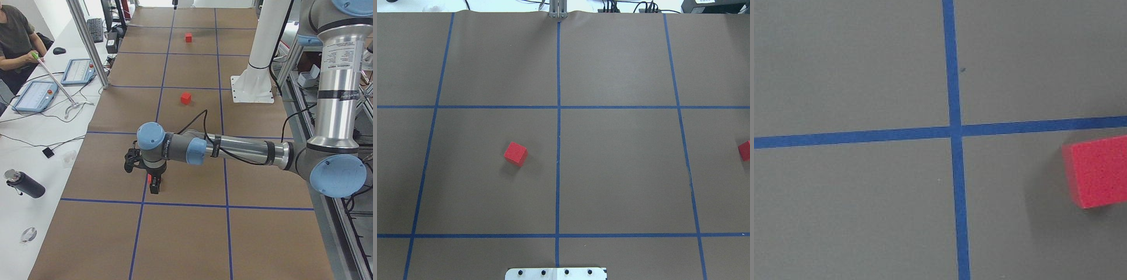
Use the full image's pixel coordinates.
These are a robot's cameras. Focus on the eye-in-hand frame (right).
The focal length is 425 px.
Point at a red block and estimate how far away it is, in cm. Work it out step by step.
Position in the image: (1102, 171)
Edges: (1096, 139), (1107, 205)
Apparent span = √((1107 − 1096)² + (205 − 139)²) = 67 px
True span ≈ 4.9 cm
Distance from the camera = focal length × true span / apparent span = 425 × 4.9 / 67 = 31.1 cm
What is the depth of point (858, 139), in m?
0.362
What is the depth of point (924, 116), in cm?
36.3
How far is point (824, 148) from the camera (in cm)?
36.2
